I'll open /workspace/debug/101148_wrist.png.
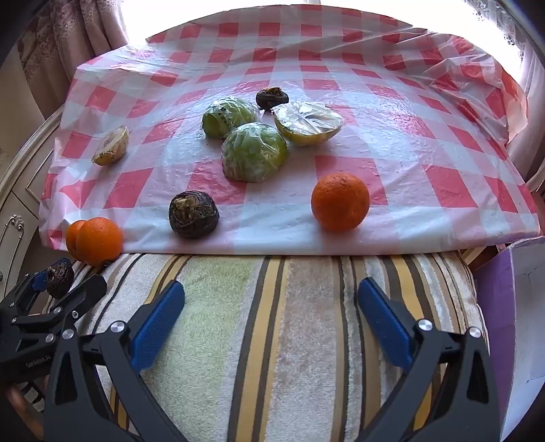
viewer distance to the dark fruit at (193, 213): 13.8 centimeters.
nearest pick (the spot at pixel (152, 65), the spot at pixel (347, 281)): The spot at pixel (347, 281).
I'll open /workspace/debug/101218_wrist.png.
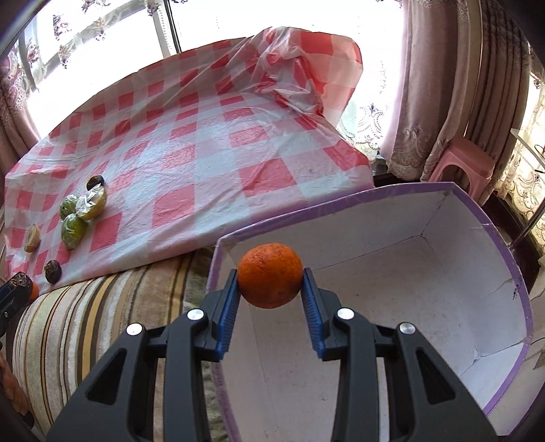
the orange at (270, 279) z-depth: 10.3 centimeters.
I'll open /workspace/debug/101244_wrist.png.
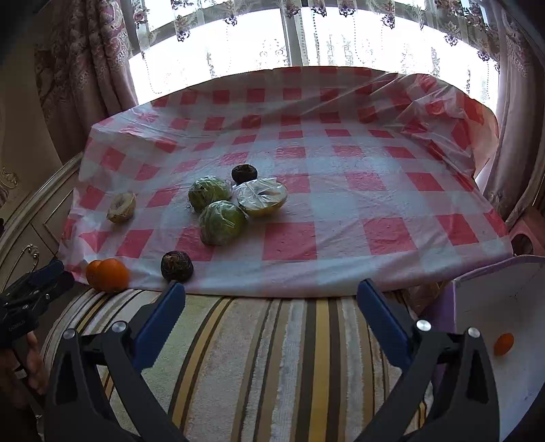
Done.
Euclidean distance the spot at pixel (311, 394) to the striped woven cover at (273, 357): 3.8 centimeters.
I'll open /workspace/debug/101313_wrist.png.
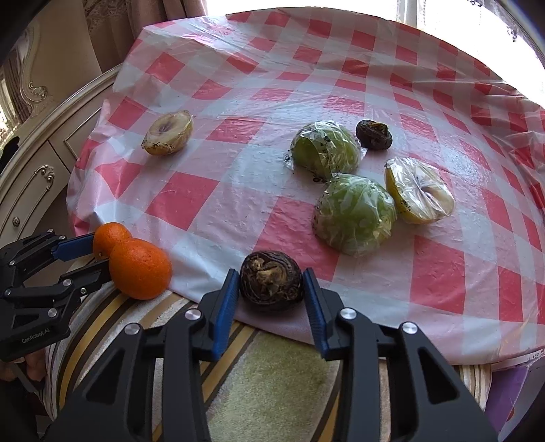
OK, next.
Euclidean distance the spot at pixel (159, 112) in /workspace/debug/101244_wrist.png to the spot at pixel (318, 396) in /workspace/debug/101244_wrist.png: 78.3 centimeters.
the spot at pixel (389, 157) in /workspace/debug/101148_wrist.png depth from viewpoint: 17.6 centimeters.
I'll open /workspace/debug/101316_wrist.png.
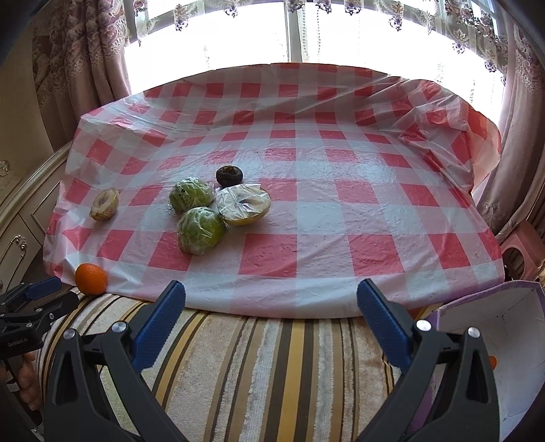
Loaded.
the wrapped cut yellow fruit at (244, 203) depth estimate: 23.5 centimeters.
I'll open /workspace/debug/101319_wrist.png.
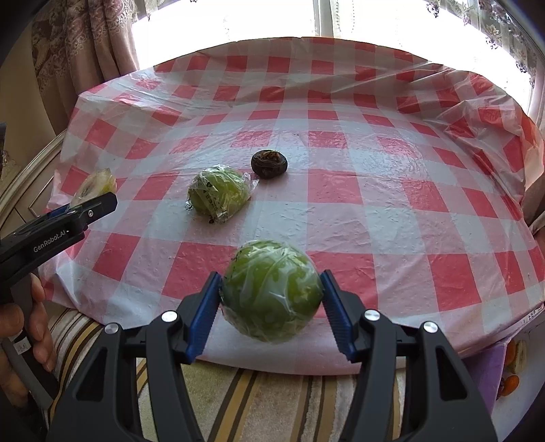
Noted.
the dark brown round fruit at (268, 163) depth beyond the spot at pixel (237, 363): 10.8 centimeters.
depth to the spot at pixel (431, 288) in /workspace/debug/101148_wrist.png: 10.3 centimeters.
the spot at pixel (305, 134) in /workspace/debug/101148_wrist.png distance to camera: 16.0 centimeters.
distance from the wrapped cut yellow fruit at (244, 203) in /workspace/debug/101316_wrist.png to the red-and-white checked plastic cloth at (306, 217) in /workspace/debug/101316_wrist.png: 7.7 centimeters.
